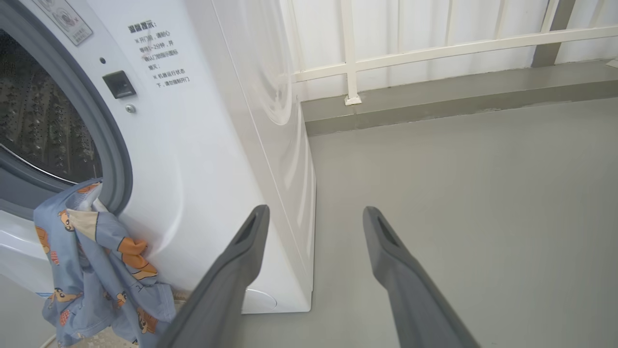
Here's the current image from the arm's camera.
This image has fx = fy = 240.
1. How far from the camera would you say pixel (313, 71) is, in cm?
91.2 cm
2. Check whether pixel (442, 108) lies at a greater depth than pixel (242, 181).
Yes
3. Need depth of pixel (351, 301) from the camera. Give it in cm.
46.5 cm
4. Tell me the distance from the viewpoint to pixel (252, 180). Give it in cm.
25.1 cm
